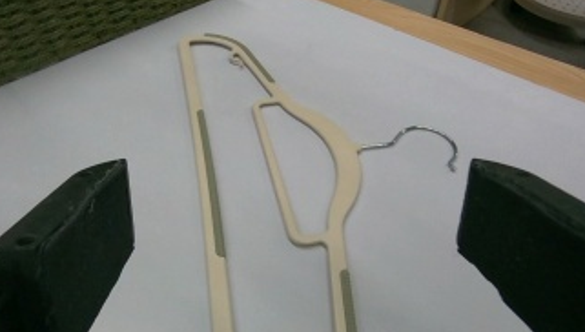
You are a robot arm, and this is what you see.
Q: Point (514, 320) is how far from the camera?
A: Around 23.2 centimeters.
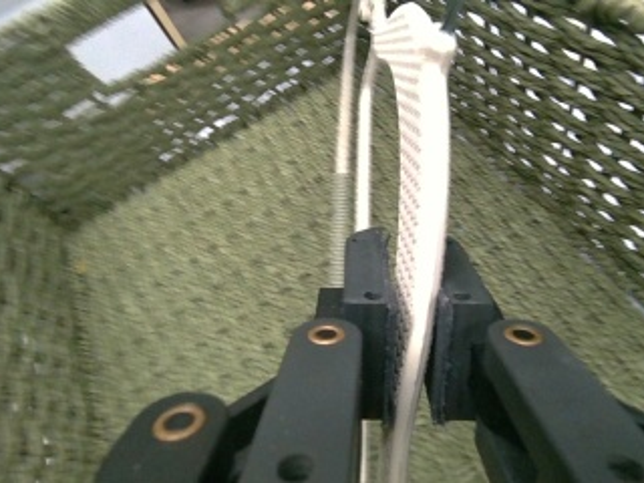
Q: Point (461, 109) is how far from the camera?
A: Around 24.1 centimeters.
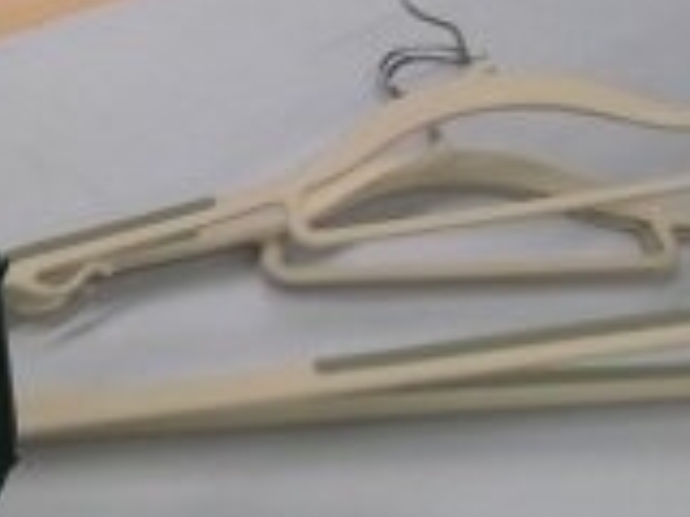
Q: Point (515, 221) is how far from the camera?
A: Around 36.9 centimeters.
